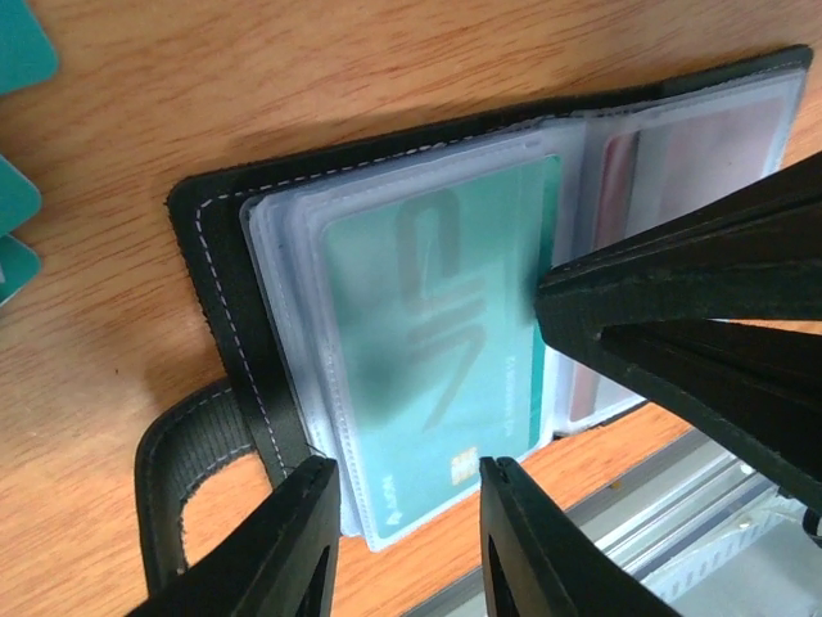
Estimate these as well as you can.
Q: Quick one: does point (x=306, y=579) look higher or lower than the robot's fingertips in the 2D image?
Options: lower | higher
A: lower
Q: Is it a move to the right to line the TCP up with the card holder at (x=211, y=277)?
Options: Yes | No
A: No
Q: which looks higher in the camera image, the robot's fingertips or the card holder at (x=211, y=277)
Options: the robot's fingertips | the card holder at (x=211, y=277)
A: the card holder at (x=211, y=277)
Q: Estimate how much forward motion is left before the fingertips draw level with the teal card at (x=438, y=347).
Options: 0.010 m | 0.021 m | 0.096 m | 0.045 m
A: 0.021 m
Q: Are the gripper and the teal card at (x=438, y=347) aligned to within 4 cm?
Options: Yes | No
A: Yes
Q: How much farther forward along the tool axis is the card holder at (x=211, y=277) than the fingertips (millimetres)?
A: 9 mm
